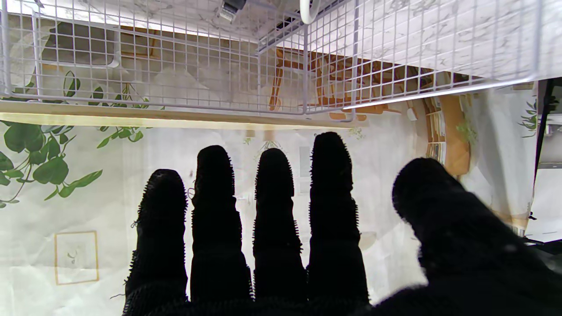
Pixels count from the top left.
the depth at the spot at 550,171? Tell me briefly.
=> From where the picture was taken, the spot at 550,171 is about 83.0 in away.
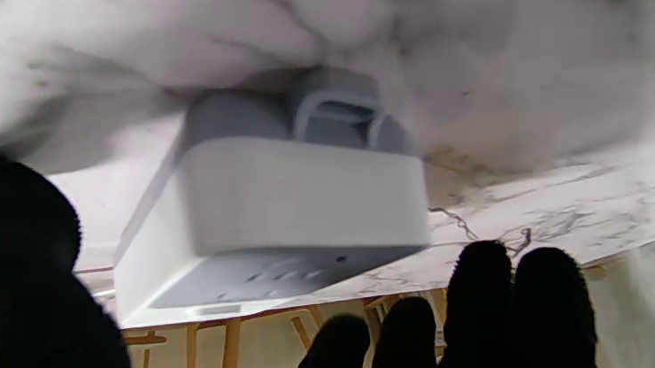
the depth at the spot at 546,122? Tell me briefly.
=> From where the picture was taken, the spot at 546,122 is about 4.6 in away.
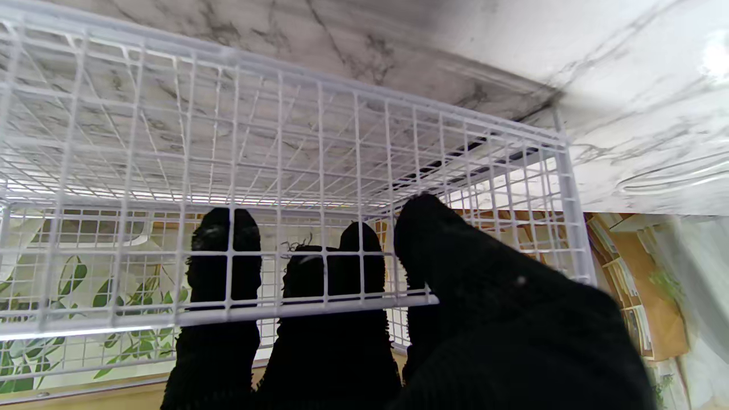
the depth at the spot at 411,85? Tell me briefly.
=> From where the picture was taken, the spot at 411,85 is about 6.3 in away.
